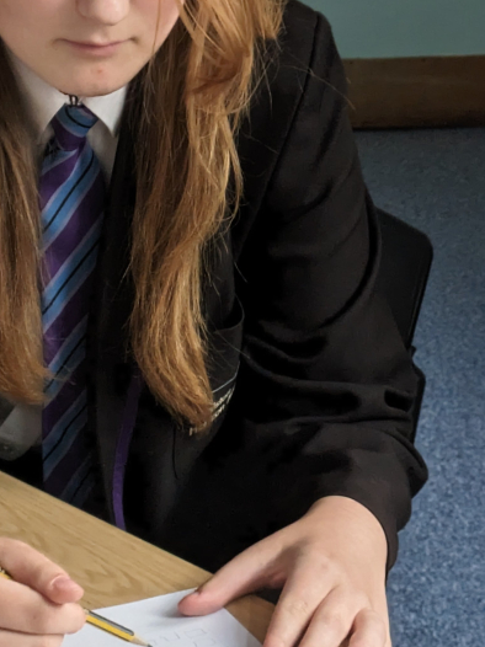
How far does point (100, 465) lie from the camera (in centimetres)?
99

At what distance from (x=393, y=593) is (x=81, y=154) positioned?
3.80 ft

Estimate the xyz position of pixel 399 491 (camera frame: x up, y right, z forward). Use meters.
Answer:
(-0.11, 0.11, 0.90)

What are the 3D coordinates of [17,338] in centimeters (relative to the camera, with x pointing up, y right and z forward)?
(-1, -17, 95)

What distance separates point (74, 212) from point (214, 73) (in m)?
0.15

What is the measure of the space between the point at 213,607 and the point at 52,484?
0.33 metres

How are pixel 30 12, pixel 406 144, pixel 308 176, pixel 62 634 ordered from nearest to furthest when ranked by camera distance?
1. pixel 62 634
2. pixel 30 12
3. pixel 308 176
4. pixel 406 144

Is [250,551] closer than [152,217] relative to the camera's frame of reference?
Yes

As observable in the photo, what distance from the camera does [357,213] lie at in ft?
3.39

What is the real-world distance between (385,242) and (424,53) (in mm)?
3228

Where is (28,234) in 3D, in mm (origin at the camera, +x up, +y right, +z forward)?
(66, -158, 950)

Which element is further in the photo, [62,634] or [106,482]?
[106,482]

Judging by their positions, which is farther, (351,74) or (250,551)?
(351,74)

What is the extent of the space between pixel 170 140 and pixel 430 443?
149 centimetres

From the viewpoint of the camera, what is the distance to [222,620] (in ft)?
2.47

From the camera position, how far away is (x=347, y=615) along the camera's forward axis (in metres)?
0.74

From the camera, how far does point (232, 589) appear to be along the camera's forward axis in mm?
768

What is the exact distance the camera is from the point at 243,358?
1.03 meters

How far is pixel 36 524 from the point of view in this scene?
0.84 m

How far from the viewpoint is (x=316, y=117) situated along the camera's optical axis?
1016 millimetres

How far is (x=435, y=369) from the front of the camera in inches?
103

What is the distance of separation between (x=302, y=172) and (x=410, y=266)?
0.18 meters

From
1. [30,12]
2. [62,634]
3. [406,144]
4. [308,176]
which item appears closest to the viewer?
[62,634]
